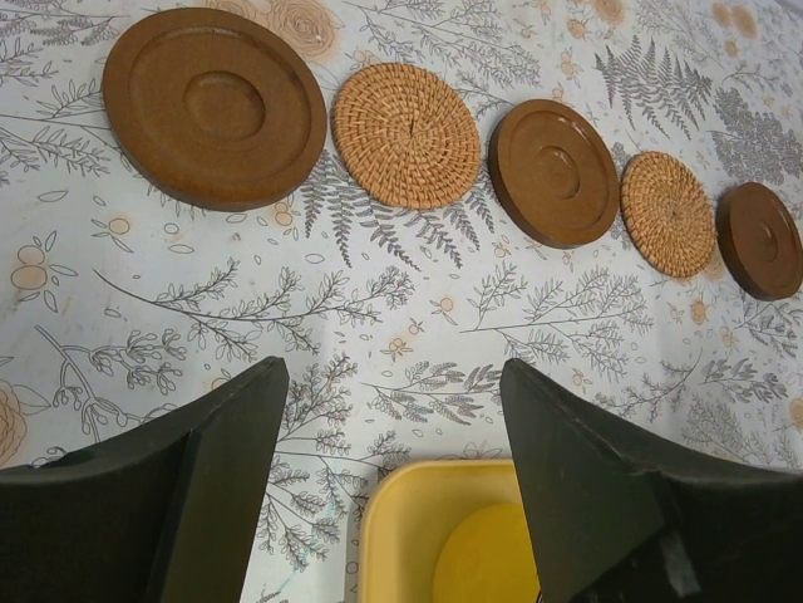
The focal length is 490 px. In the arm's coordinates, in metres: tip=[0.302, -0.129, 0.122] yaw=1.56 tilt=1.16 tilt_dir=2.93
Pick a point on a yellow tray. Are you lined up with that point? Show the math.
Yellow tray: at (414, 511)
Going straight down, the gripper lands at: (302, 393)
Offset right in the picture ≈ 0.061 m
Offset up in the picture ≈ -0.060 m
Picture right, in the arm's axes = (cos(yaw), sin(yaw)) = (cos(1.56), sin(1.56)) = (0.011, 1.000)
Picture up, in the arm's axes = (-sin(yaw), cos(yaw)) = (-1.000, 0.011)
Move = offset right × picture right + offset up × picture up = 0.061 × (0.011, 1.000) + (-0.060) × (-1.000, 0.011) = (0.061, 0.060) m
Target = tip + move = (0.302, -0.129) + (0.061, 0.060) = (0.363, -0.069) m
Length of the move = √(0.061² + 0.060²) = 0.086 m
Lined up (within 0.02 m)? 0.086 ≥ 0.02, so no
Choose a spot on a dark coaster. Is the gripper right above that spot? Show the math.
Dark coaster: at (216, 109)
Going straight down, the gripper lands at: (302, 393)
Offset right in the picture ≈ -0.056 m
Offset up in the picture ≈ 0.142 m
Picture right, in the arm's axes = (cos(yaw), sin(yaw)) = (cos(1.56), sin(1.56)) = (0.011, 1.000)
Picture up, in the arm's axes = (-sin(yaw), cos(yaw)) = (-1.000, 0.011)
Move = offset right × picture right + offset up × picture up = -0.056 × (0.011, 1.000) + 0.142 × (-1.000, 0.011) = (-0.143, -0.054) m
Target = tip + move = (0.302, -0.129) + (-0.143, -0.054) = (0.159, -0.183) m
Length of the move = √((-0.143)² + (-0.054)²) = 0.153 m
Lined up (within 0.02 m)? 0.153 ≥ 0.02, so no
